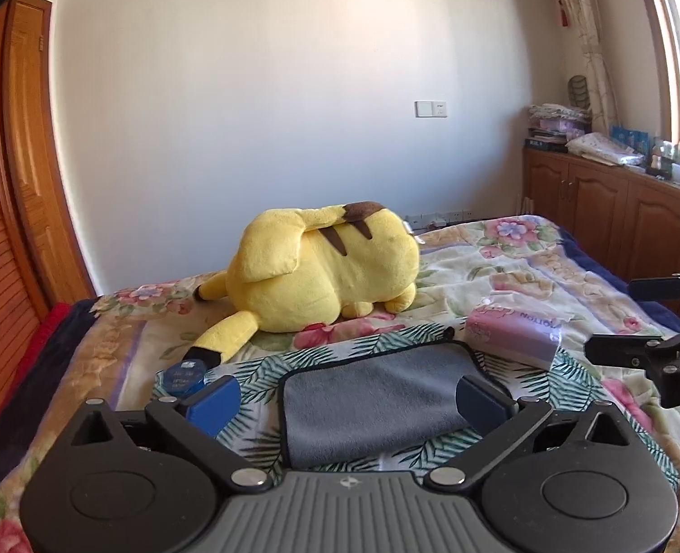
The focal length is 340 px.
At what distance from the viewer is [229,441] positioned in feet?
1.235

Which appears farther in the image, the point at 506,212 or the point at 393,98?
the point at 506,212

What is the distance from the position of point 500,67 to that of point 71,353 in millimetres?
2112

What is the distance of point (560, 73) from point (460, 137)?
2.912 feet

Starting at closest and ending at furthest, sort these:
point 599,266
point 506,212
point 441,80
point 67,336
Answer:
point 67,336 → point 599,266 → point 441,80 → point 506,212

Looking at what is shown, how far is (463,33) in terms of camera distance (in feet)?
4.328

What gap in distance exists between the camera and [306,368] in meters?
0.488

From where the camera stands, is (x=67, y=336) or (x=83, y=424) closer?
(x=83, y=424)

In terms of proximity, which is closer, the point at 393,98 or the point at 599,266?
the point at 599,266

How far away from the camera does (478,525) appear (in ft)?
0.137

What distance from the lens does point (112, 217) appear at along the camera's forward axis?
1405 mm

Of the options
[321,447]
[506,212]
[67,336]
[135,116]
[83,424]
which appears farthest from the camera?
[506,212]

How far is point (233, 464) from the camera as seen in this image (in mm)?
62

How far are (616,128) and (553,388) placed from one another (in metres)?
1.560

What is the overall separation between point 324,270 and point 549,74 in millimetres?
1918

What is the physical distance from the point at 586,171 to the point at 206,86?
1764mm

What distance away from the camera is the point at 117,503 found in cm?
4.2

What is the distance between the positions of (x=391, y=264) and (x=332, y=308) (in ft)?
0.455

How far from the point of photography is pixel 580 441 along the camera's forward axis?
6.0 centimetres

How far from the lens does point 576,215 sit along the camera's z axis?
1.319 meters

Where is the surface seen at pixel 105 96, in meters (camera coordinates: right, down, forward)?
(-1.128, -0.892, 1.148)

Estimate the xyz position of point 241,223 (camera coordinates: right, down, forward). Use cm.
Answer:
(-47.5, -25.8, 156.8)

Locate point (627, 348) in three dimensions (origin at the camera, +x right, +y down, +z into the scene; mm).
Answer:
(150, 34, 124)
